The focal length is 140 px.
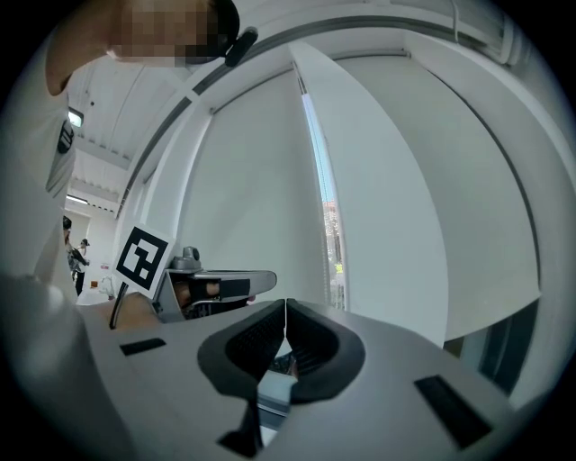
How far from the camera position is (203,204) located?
1.754 ft

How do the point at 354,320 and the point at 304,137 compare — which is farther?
the point at 304,137

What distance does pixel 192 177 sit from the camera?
65.5 centimetres

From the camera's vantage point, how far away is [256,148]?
1.594 feet

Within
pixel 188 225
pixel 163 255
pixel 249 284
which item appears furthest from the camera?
pixel 188 225

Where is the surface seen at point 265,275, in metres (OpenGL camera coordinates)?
(-0.027, -0.056, -0.166)

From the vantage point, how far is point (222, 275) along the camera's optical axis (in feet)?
0.450

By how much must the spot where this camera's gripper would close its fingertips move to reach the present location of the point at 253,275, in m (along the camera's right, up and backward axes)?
(-0.034, 0.002, -0.049)

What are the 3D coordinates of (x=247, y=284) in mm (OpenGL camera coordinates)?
(-46, -61, -149)

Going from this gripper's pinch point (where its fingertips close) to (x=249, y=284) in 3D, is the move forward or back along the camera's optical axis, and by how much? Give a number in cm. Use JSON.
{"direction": "forward", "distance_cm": 4.4}

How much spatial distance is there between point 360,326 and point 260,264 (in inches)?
12.84

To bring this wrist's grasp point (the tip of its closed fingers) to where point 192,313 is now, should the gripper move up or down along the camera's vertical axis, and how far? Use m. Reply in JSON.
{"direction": "down", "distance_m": 0.047}

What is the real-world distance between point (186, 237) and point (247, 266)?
39.1 centimetres

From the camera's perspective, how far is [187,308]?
4.68 inches

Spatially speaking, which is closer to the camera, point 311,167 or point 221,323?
point 221,323

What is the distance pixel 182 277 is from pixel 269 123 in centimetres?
64.5

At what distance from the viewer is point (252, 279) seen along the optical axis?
15.3 cm

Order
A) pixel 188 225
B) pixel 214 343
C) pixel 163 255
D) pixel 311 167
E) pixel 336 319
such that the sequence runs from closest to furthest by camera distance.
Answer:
1. pixel 214 343
2. pixel 336 319
3. pixel 163 255
4. pixel 311 167
5. pixel 188 225

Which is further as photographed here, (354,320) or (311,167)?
(311,167)

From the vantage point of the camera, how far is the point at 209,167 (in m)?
0.600

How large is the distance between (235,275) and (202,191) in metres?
0.600

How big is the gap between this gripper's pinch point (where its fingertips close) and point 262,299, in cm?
26.7

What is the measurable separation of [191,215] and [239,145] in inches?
15.65

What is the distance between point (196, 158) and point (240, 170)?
1.634 ft

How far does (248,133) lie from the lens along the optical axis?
1.763ft

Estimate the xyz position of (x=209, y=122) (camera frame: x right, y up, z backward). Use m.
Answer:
(-0.631, 0.888, -0.827)

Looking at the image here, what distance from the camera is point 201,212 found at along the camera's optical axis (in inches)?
20.94
